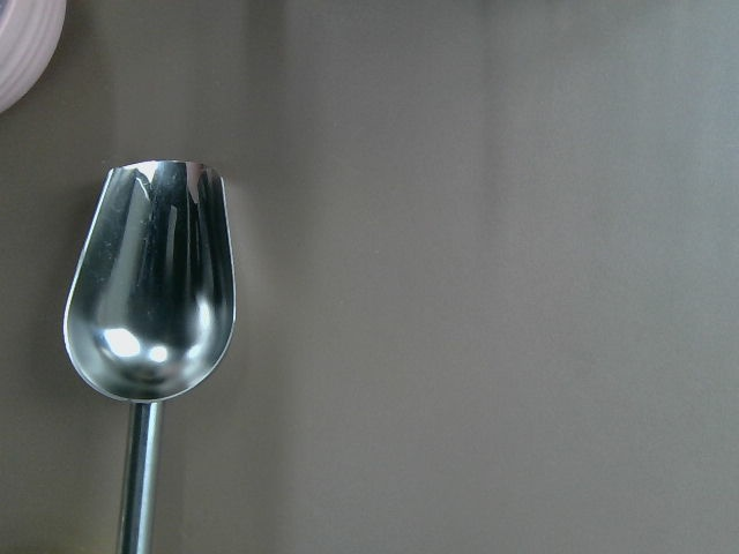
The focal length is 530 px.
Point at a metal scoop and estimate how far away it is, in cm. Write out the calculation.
Location: (150, 314)
Endpoints: (64, 329), (209, 373)
Size in the image = √((209 - 64)² + (373 - 329)²) = 152 px
Actual size ≈ 8.5 cm
Distance = focal length · actual size / size in the image = 530 · 8.5 / 152 = 29.6 cm
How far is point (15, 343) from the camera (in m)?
0.35
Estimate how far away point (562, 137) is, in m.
0.34
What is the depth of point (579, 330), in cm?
34.7
